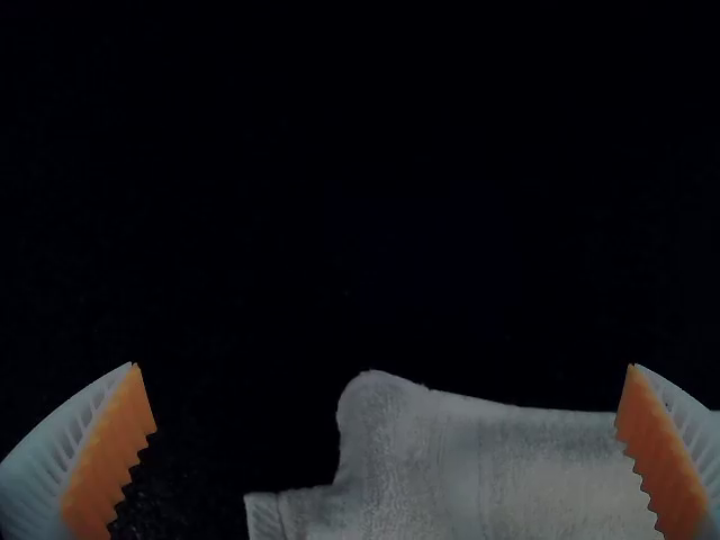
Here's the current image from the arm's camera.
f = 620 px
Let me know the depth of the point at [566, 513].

26.2 cm

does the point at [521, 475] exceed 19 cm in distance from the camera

Yes

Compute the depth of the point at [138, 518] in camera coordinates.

24.3 cm

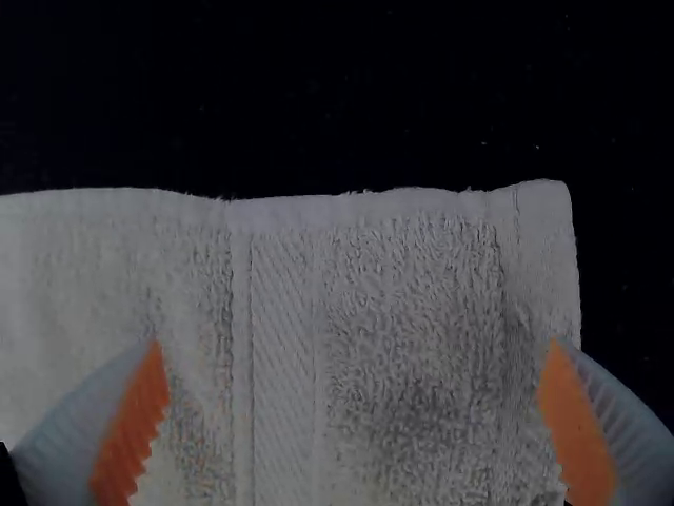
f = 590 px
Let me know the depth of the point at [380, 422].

13.7 cm

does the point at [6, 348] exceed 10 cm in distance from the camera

Yes

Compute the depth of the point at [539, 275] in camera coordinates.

12.4 cm

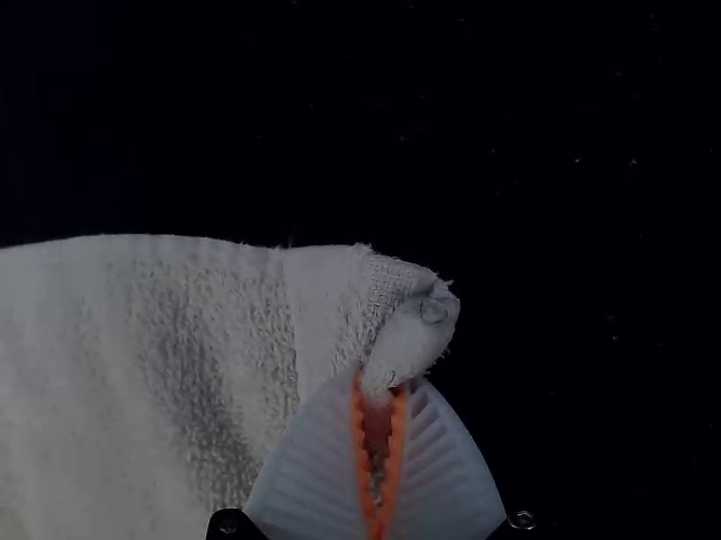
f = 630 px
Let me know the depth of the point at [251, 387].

15.2 cm

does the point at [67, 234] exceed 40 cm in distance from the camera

No

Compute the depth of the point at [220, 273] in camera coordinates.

15.6 cm

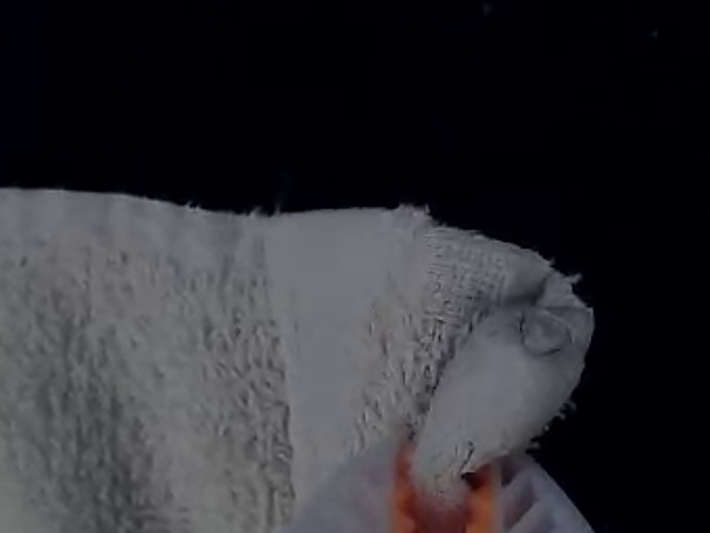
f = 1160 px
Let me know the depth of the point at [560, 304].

13.2 cm

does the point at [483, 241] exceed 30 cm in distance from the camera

No

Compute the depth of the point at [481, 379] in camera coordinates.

12.3 cm

